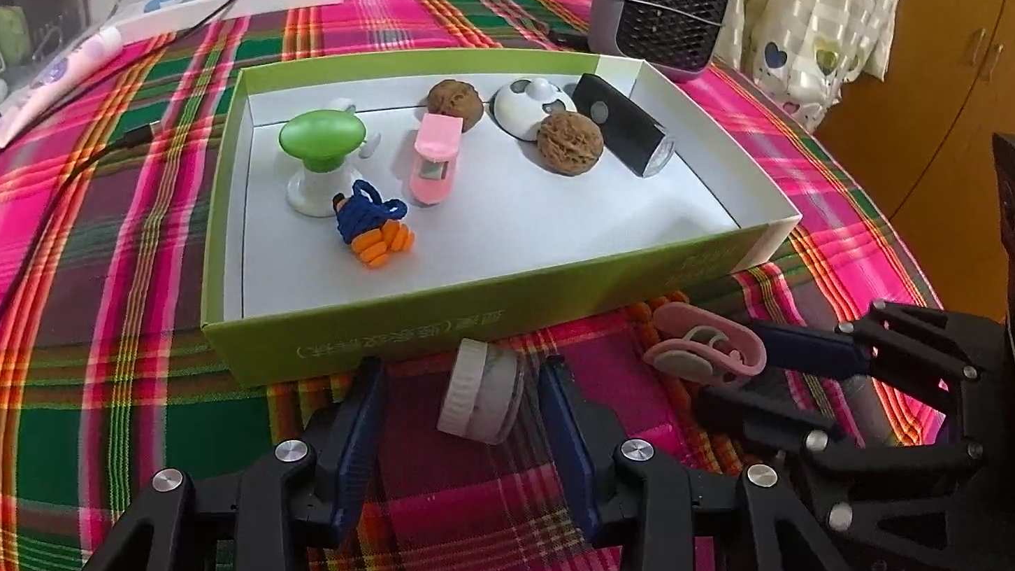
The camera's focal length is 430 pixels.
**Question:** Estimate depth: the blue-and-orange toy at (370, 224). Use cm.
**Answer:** 14.3

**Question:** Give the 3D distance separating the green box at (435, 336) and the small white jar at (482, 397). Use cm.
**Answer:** 2.7

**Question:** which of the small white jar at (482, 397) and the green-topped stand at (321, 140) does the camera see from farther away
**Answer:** green-topped stand

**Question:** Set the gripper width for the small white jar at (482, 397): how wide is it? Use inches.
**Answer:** 0.7

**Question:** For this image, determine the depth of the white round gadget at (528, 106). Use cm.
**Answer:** 20.8

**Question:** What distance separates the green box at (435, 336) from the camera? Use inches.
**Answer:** 4.8

